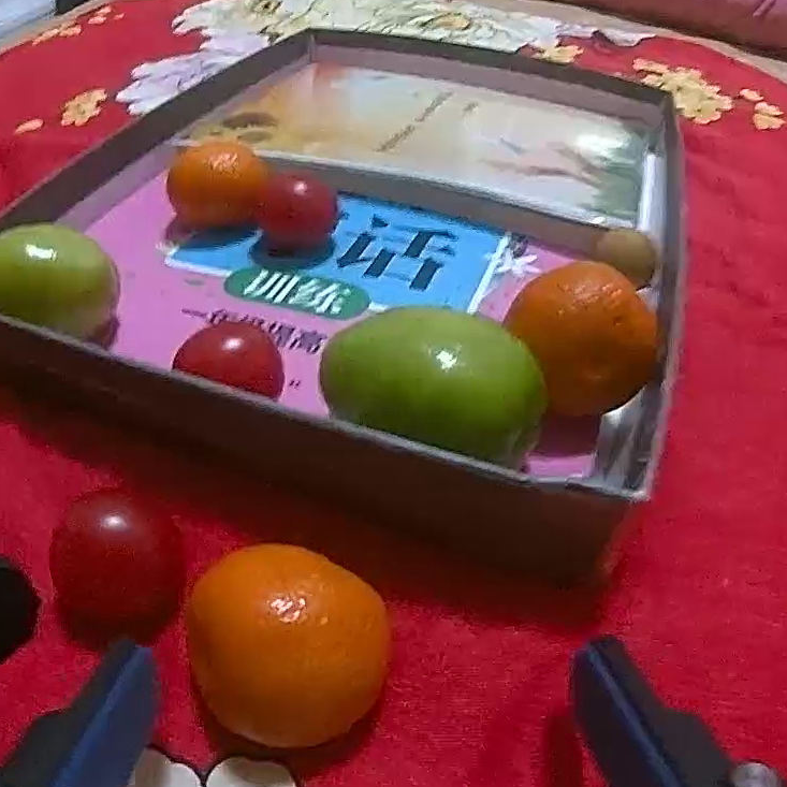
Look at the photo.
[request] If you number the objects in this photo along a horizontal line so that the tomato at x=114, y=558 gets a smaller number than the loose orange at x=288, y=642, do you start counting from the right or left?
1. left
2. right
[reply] 1
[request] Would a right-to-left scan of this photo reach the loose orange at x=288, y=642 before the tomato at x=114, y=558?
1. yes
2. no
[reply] 1
